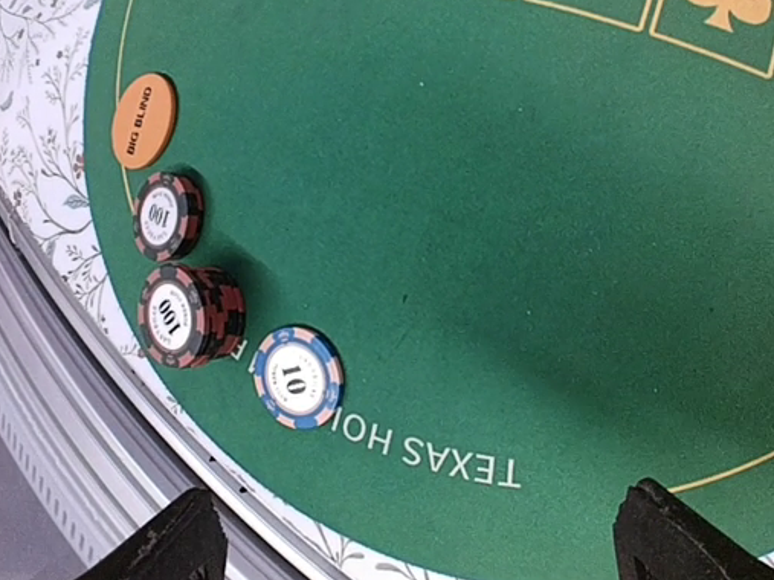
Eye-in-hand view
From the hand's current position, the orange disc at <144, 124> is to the left.
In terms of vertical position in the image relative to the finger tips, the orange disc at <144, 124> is further up.
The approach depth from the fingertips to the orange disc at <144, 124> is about 17.1 centimeters.
